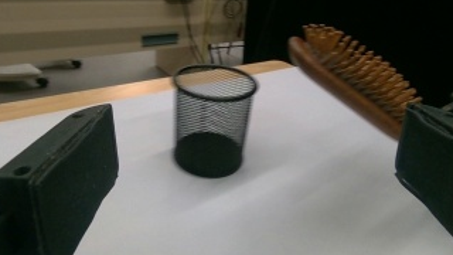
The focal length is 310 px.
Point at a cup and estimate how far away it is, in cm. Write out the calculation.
Pixel: (217, 88)
Endpoints: (215, 65), (215, 177)
Size in the image = 177 - 65 = 112 px
True size ≈ 12.4 cm
Distance from the camera = focal length · true size / size in the image = 310 · 12.4 / 112 = 34.3 cm
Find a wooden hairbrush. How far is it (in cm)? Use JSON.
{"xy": [353, 72], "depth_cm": 24.2}
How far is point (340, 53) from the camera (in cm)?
24.7
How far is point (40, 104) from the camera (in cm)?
46.3
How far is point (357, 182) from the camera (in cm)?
34.8
